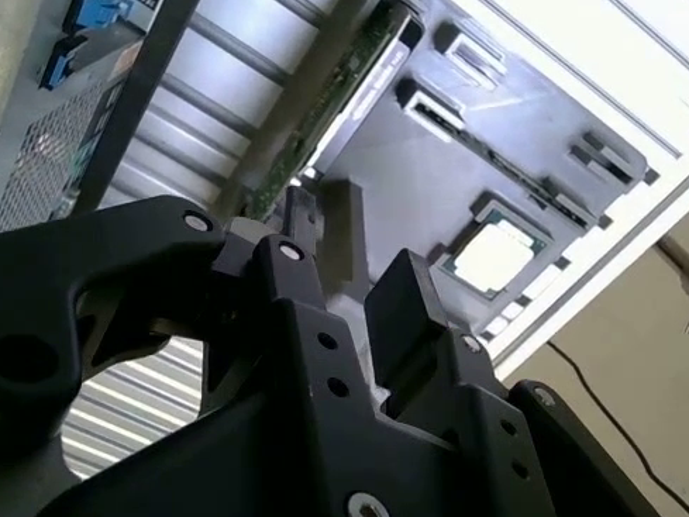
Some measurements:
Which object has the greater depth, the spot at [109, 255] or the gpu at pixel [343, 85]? The gpu at pixel [343, 85].
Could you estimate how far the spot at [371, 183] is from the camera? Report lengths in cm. ~35.7 cm.
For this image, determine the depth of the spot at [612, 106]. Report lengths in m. ~0.342 m.
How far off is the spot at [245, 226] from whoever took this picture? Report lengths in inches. ~4.8 in.
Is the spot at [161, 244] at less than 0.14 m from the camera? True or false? True.
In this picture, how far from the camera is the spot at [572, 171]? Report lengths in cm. ~35.5 cm.
